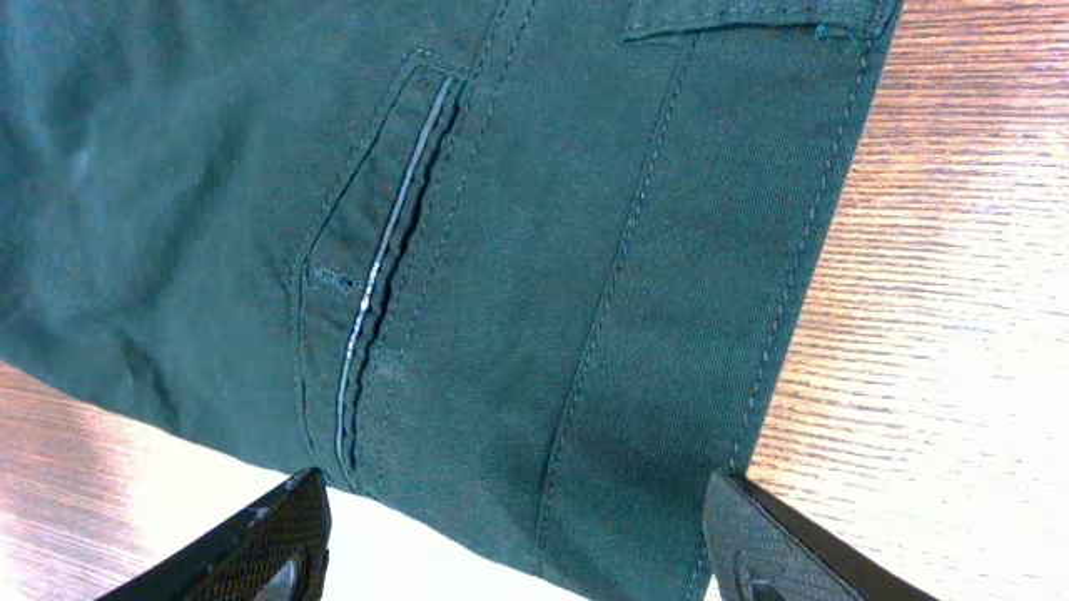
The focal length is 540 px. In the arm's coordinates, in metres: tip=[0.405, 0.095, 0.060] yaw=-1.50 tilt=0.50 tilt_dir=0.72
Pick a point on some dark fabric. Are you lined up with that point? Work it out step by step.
Dark fabric: pixel (503, 353)
Where the gripper would land: (568, 448)
Offset right in the picture ≈ -0.018 m
Offset up in the picture ≈ 0.020 m
Picture right, in the arm's axes = (cos(yaw), sin(yaw)) = (cos(-1.50), sin(-1.50)) = (0.071, -0.997)
Picture up, in the arm's axes = (-sin(yaw), cos(yaw)) = (0.997, 0.071)
Move = offset right × picture right + offset up × picture up = -0.018 × (0.071, -0.997) + 0.020 × (0.997, 0.071) = (0.019, 0.019) m
Target = tip + move = (0.405, 0.095) + (0.019, 0.019) = (0.424, 0.114) m
Length of the move = √(0.019² + 0.019²) = 0.027 m
Lined up (within 0.02 m)? 0.027 ≥ 0.02, so no
